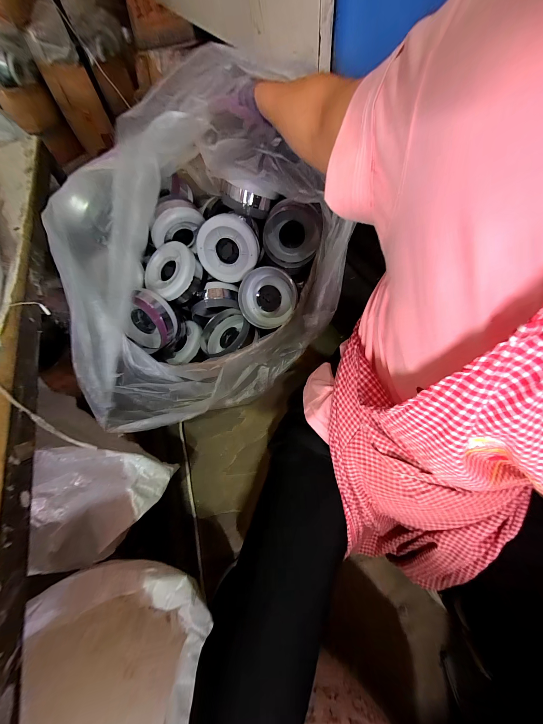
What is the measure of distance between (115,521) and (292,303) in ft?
2.167

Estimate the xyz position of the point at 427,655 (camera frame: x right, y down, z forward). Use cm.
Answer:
(38.6, 72.6, 59.3)

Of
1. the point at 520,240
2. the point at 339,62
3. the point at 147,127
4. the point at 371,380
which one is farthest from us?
the point at 339,62

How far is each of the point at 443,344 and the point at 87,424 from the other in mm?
803

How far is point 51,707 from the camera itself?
397mm

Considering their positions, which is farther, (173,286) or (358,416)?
(173,286)

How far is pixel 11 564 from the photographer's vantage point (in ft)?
0.849

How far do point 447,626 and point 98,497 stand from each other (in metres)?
0.897

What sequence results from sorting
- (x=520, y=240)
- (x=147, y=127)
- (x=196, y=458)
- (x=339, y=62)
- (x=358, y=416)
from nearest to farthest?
(x=520, y=240)
(x=358, y=416)
(x=147, y=127)
(x=339, y=62)
(x=196, y=458)

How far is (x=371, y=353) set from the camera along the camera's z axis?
311mm

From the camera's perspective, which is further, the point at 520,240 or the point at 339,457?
the point at 339,457

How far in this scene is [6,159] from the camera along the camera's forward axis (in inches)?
26.68

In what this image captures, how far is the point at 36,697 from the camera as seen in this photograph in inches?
15.56

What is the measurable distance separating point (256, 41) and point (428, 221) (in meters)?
1.033

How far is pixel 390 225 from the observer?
197 millimetres

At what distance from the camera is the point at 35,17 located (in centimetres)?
143.7

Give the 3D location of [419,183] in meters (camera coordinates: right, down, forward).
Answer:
(0.098, -0.119, 0.159)

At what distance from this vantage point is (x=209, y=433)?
860 millimetres

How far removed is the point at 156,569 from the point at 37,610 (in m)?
0.171

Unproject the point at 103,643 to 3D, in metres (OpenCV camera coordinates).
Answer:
(-0.330, 0.553, 0.470)

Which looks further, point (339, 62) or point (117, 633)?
point (339, 62)

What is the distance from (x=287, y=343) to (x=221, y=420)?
0.425m

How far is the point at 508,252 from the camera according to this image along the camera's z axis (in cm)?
13.0
